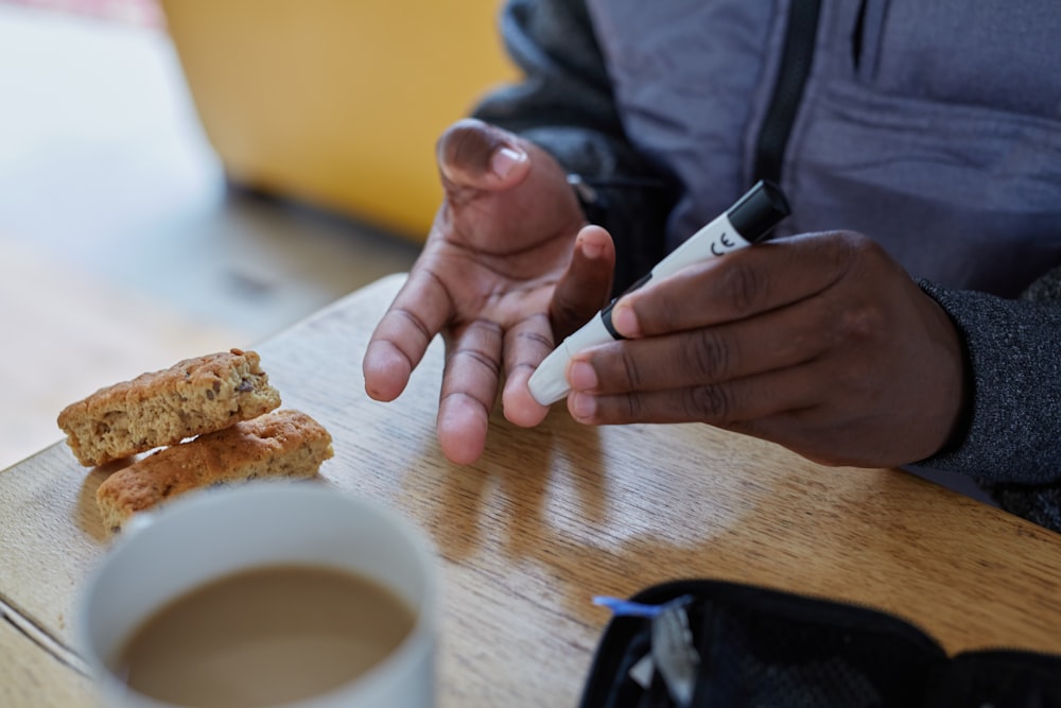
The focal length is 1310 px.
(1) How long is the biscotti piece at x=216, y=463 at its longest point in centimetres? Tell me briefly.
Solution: Roughly 8 cm.
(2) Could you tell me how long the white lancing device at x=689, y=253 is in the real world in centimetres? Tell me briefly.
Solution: 10 cm or so.
